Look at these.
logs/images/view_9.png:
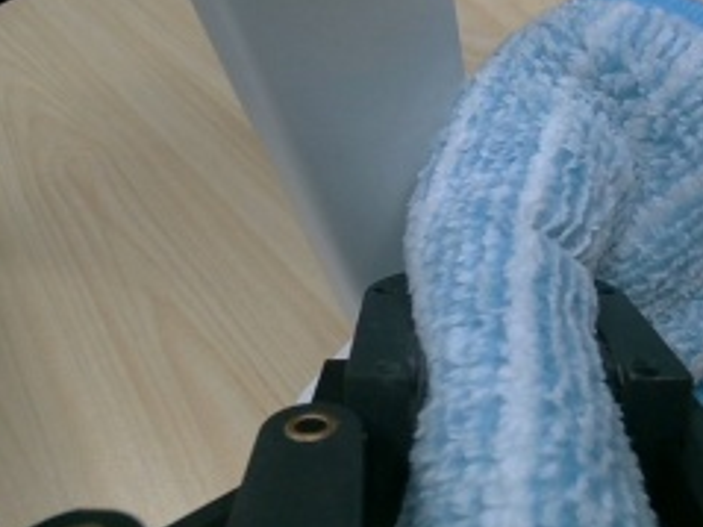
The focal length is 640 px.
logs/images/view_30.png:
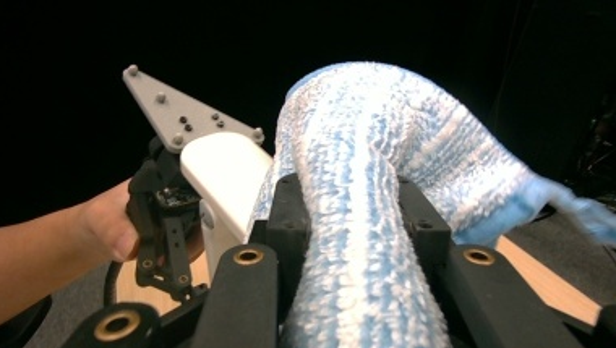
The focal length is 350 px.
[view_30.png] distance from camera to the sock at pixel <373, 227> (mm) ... 72
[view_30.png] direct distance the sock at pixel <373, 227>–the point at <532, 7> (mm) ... 1676
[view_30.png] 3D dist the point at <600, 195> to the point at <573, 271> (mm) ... 611
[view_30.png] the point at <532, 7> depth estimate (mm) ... 1354
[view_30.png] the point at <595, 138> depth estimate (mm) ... 1745
